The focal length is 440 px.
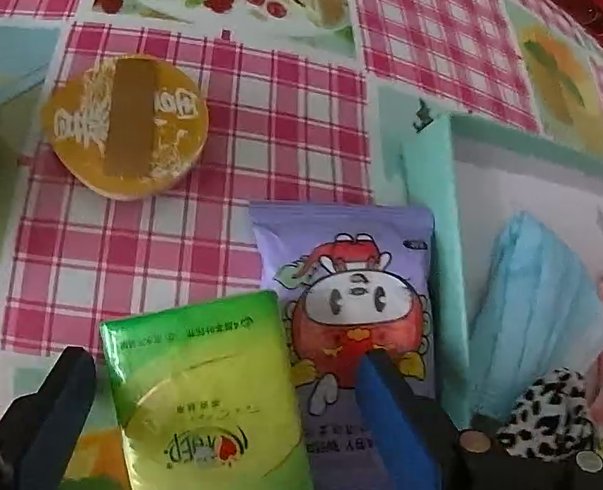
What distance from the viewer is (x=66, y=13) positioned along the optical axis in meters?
0.133

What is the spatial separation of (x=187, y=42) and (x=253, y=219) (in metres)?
0.075

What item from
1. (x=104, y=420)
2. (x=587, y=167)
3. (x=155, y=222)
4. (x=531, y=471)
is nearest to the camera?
(x=531, y=471)

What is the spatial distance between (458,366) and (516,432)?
3.1 centimetres

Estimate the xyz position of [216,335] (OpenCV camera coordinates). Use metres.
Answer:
(-0.020, 0.021, 0.100)

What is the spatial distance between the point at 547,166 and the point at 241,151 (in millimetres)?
155

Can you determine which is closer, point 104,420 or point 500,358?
point 104,420

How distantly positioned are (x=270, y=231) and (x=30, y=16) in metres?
0.126

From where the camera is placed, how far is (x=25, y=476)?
0.059 m

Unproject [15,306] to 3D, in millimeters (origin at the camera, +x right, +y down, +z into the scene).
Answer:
(-83, 19, 106)

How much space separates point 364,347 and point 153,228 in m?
0.074

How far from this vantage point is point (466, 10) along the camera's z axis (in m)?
0.225

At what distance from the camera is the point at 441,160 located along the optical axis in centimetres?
14.5

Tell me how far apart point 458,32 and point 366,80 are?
89mm

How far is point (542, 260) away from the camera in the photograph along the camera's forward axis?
0.161 m

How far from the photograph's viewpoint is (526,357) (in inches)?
5.71

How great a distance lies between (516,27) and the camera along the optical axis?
246mm

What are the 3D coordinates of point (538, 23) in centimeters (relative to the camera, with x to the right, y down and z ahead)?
(18.9, -16.4, 26.5)

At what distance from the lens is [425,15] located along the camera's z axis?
0.207 meters

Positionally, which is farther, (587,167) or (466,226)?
(587,167)

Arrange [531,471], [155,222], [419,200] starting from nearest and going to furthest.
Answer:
[531,471], [155,222], [419,200]

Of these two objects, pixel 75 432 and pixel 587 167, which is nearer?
pixel 75 432

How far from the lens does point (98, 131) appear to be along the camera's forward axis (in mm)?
112
